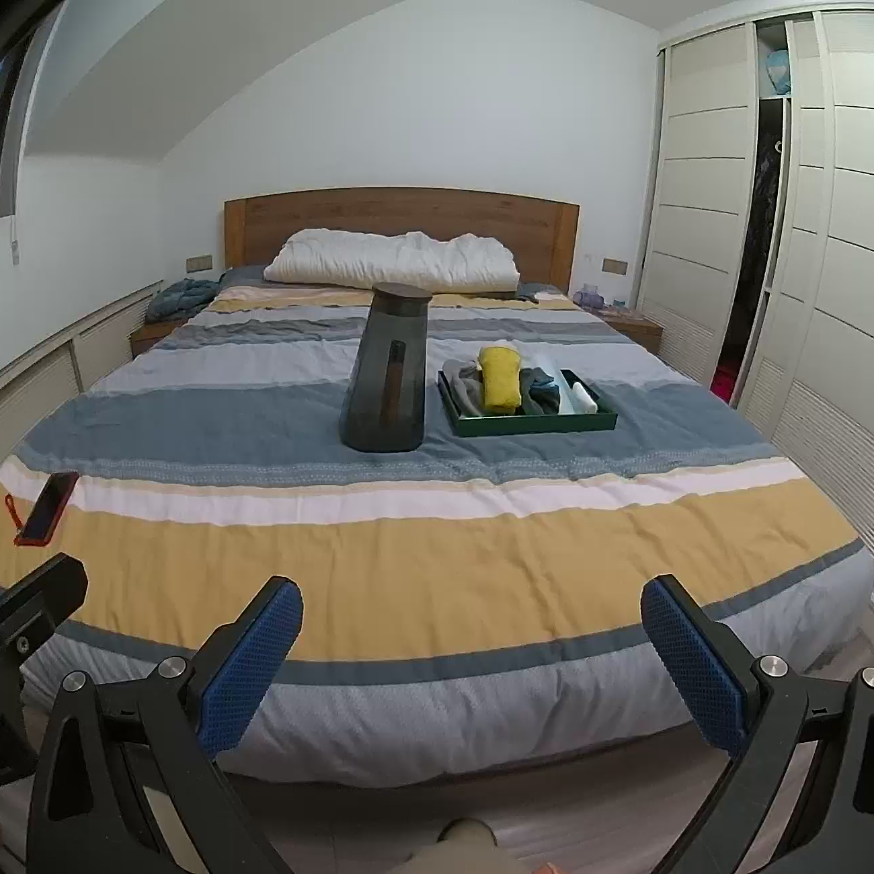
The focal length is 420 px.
* **camera-to-tall dark grey jug at 384,396 distance:** 56.3 centimeters
* **depth of the yellow cloth at 500,362:** 75.9 centimeters
* **estimated width of the tall dark grey jug at 384,396:** 10.7 centimeters
* **distance the green tray at 466,426 to the yellow cloth at 500,362:** 15.8 centimeters
